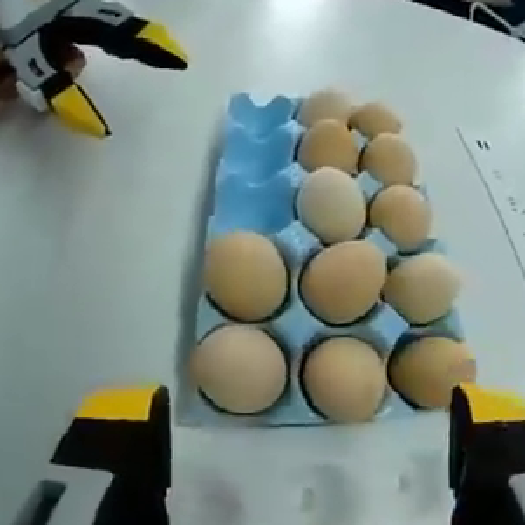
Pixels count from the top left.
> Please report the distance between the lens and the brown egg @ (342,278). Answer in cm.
18.5
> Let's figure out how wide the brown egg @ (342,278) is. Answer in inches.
1.8
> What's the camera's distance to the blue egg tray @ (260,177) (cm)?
24.1
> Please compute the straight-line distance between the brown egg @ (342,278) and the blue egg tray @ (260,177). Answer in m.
0.095
